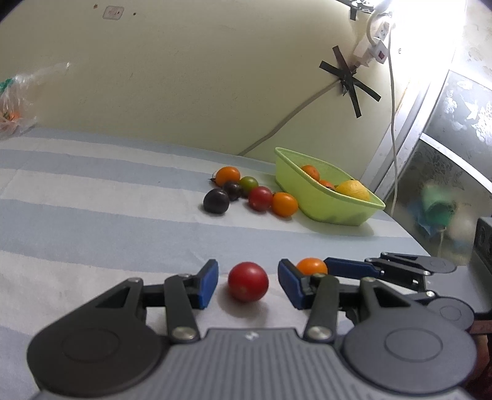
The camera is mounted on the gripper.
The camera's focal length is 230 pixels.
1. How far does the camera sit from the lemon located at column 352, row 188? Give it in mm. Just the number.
338
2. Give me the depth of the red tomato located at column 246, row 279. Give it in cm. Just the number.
14.1
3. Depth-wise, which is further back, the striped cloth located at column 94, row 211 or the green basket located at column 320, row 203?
green basket
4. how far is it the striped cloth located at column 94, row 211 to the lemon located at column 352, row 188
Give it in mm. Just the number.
347
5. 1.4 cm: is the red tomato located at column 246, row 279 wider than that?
Yes.
